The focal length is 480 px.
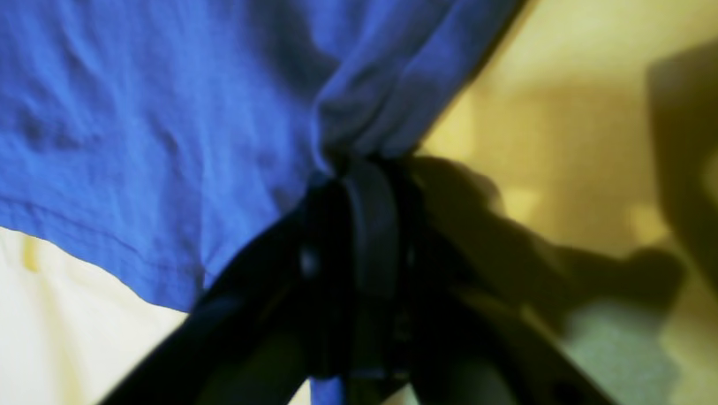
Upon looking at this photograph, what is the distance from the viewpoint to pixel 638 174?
0.087 meters

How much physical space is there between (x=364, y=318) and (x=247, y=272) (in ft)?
0.080

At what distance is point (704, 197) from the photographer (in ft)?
0.274

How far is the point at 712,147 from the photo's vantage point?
0.264 feet

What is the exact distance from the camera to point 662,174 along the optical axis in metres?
0.085

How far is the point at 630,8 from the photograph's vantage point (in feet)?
0.263

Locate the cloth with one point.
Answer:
[90,70]

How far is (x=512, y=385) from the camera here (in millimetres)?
62

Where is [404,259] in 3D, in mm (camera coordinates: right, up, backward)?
(8, -11, -89)

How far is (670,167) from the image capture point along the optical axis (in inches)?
3.32

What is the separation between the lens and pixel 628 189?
3.50 inches

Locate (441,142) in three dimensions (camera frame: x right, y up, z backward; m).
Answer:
(0.018, 0.013, -0.104)
